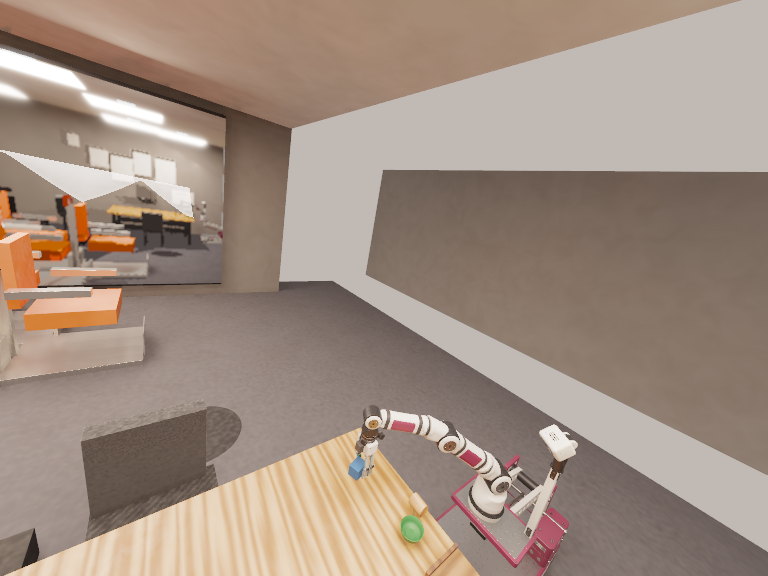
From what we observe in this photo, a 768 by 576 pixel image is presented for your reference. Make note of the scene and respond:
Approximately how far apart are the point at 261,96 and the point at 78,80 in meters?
2.179

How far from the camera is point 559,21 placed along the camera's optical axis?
152.9 centimetres

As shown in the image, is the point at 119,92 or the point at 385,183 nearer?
the point at 119,92

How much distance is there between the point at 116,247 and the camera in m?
4.143

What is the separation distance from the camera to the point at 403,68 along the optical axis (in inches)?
91.38

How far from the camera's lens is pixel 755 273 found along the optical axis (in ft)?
10.296

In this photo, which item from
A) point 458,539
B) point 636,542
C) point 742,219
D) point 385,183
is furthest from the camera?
point 385,183

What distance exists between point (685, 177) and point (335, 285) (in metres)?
6.420

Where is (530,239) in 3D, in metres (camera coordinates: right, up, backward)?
(2.634, 0.872, -5.009)

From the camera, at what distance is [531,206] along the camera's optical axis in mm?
4980

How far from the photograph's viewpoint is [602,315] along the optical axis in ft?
13.875

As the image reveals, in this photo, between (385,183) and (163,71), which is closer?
(163,71)

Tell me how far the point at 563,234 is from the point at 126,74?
6.790 metres

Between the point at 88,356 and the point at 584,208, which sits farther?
the point at 584,208

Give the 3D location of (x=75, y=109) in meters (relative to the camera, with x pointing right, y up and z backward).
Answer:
(-3.888, 2.250, -3.511)

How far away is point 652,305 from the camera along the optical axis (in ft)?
12.463

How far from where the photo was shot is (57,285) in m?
3.911

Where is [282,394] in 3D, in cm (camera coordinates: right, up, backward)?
(-108.0, -113.4, -296.6)

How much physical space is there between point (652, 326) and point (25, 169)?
832.0 centimetres

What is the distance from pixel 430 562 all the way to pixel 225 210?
17.922ft

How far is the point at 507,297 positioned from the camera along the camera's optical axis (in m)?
5.368

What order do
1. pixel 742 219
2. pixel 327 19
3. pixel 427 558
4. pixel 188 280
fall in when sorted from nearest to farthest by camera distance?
pixel 427 558
pixel 327 19
pixel 742 219
pixel 188 280

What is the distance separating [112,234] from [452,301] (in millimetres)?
6093
